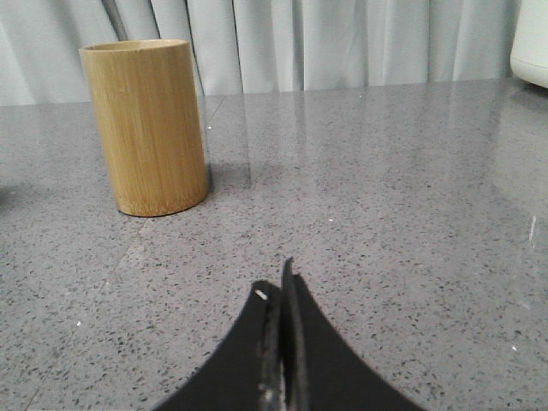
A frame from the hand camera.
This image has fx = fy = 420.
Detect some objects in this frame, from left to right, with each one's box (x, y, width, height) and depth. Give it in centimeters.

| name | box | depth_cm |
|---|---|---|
| wooden cup | [80, 39, 128, 178] | 30.4 |
| white round object | [510, 0, 38, 88] | 59.6 |

